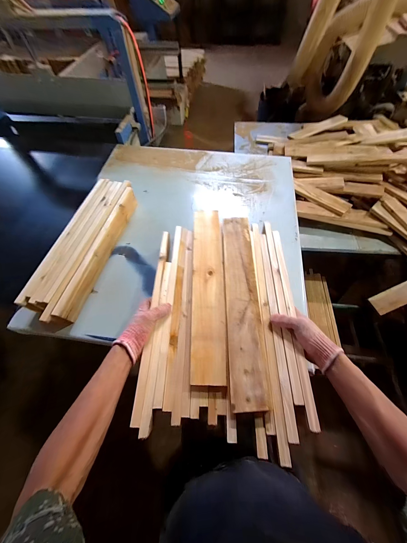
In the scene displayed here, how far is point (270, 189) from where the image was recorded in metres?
0.837

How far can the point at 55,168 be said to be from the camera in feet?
3.259

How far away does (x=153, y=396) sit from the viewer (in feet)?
1.333

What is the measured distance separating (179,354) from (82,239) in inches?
18.22

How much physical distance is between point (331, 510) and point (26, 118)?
2.767 m

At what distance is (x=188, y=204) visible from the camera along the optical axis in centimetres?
80.4

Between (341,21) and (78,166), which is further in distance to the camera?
(341,21)

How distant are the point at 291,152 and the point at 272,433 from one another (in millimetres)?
1359

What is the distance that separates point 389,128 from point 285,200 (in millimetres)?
1221

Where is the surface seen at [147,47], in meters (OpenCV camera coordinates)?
(-0.478, -1.889, 1.745)

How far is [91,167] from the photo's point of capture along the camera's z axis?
1090 millimetres

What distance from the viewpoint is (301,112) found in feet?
5.710

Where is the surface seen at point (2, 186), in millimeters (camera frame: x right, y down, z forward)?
(-1220, -514, 1251)

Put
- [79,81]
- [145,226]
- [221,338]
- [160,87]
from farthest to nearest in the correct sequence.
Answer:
[160,87] > [79,81] > [145,226] > [221,338]

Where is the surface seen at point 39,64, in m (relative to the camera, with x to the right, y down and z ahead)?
(-0.784, -0.986, 0.985)

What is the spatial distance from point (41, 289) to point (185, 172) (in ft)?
2.300

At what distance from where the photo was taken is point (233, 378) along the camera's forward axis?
1.371 ft

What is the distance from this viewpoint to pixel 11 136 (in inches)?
48.59

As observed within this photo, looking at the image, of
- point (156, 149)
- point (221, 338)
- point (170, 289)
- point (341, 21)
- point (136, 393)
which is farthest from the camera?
point (341, 21)

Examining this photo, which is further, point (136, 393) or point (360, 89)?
point (360, 89)

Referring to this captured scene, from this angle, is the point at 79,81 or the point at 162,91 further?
the point at 162,91

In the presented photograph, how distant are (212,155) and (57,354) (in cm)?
151.8

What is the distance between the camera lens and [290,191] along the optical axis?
0.822 m
